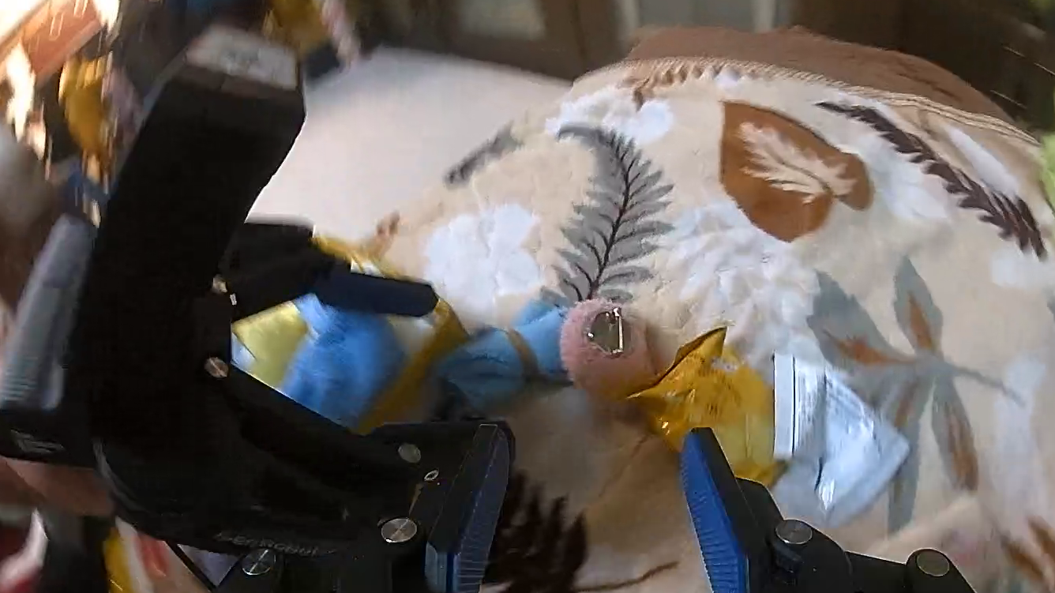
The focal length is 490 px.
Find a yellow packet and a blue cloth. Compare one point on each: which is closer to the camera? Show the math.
Yellow packet: pixel (706, 387), depth ≈ 19.5 cm
Blue cloth: pixel (486, 369), depth ≈ 22.9 cm
Depths: 19.5 < 22.9
Closer to the camera: yellow packet
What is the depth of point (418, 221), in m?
0.355
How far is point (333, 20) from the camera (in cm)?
183.1
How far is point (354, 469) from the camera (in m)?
0.115
